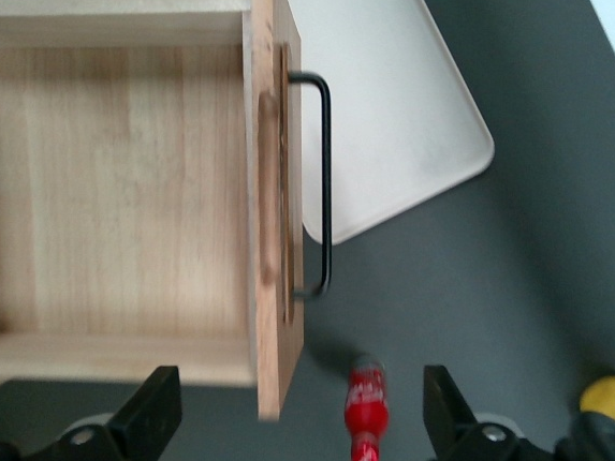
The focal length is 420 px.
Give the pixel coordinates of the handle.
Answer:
(325, 188)

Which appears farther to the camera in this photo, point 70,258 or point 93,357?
point 70,258

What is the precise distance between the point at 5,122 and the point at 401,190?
16.96 inches

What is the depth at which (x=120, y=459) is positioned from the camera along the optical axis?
3.81 inches

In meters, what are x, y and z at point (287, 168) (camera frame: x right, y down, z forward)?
(-0.014, -0.043, 0.289)

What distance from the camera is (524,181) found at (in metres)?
0.523

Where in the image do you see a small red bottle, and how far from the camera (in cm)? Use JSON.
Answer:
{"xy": [366, 412], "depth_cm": 46.3}

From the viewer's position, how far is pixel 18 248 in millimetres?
384

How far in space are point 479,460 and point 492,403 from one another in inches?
22.03

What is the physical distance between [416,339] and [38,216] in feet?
1.533

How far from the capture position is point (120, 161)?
368 millimetres

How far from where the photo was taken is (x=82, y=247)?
0.380 metres

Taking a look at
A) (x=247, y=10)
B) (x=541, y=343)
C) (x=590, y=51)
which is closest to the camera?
(x=247, y=10)

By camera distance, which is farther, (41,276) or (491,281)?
(491,281)

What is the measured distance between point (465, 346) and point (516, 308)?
0.087 m

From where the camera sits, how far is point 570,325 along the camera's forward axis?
53.4 cm

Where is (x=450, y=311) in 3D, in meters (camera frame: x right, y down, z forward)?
(0.195, 0.111, 0.557)

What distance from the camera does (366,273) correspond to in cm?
56.9

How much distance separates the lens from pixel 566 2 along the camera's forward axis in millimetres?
491
